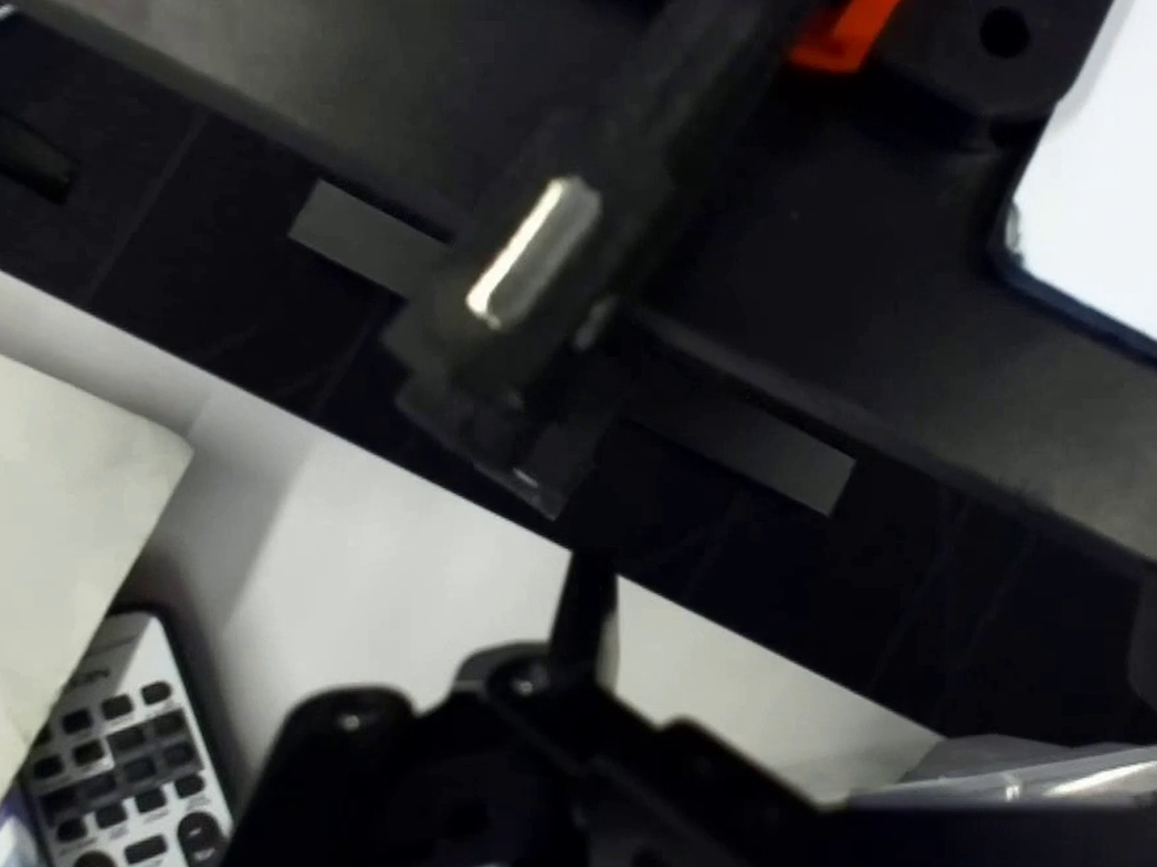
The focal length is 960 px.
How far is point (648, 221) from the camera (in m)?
0.10
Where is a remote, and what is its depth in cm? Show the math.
Position in the image: (133, 817)
Edge pixels: (33, 817), (211, 753)
Size in the image = sqrt((211 - 33)^2 + (817 - 753)^2) = 189 px
True size: about 4.6 cm
Distance from the camera = focal length * true size / size in the image = 960 * 4.6 / 189 = 23.4 cm
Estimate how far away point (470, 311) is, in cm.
9.4
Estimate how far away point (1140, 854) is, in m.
0.09
